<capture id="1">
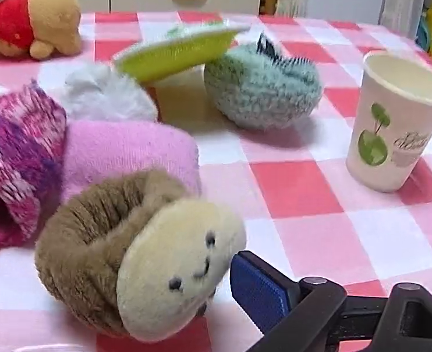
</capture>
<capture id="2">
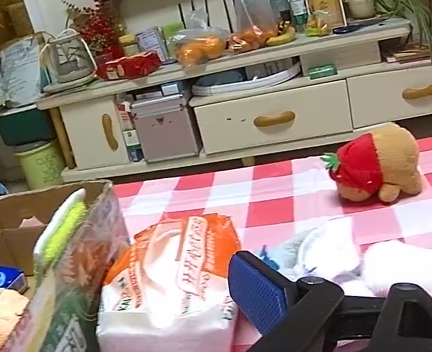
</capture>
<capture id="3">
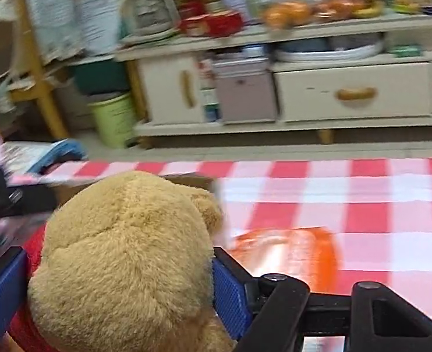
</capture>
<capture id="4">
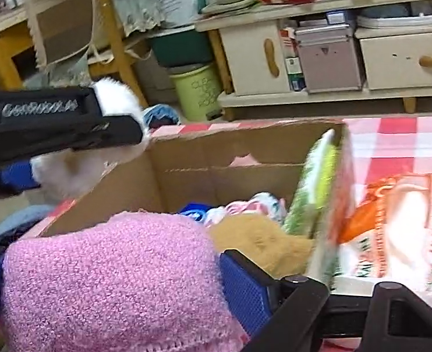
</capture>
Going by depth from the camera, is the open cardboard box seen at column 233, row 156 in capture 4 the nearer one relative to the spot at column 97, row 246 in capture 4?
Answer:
No.
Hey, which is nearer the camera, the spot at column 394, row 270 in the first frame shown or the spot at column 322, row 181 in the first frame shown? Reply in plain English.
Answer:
The nearer one is the spot at column 394, row 270 in the first frame shown.
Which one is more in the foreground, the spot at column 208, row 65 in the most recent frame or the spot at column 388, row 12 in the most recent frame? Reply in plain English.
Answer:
The spot at column 388, row 12 in the most recent frame is closer to the camera.
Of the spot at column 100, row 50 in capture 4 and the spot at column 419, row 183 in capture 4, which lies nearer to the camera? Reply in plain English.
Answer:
I'd say the spot at column 419, row 183 in capture 4.
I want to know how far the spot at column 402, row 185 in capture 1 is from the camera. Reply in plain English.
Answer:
It's about 30.3 cm away.
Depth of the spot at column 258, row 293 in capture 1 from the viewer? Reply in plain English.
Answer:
11.0 cm or so.
